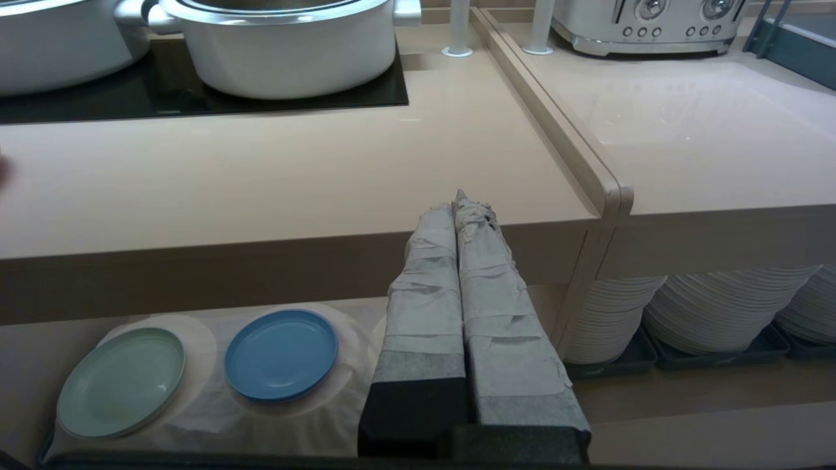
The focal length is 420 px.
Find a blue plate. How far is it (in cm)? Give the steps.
Position in the image: (283, 348)
Opposite edges: (225, 371), (337, 340)
Apparent span = √((337 − 225)² + (371 − 340)²) = 116 px
Actual span ≈ 19.0 cm
Depth = focal length × actual span / apparent span = 420 × 19.0 / 116 = 68.8 cm
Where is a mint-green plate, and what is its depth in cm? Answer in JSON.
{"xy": [123, 380], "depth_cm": 70.8}
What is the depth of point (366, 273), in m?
0.404
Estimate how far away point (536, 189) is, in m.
0.429
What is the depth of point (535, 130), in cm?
52.3
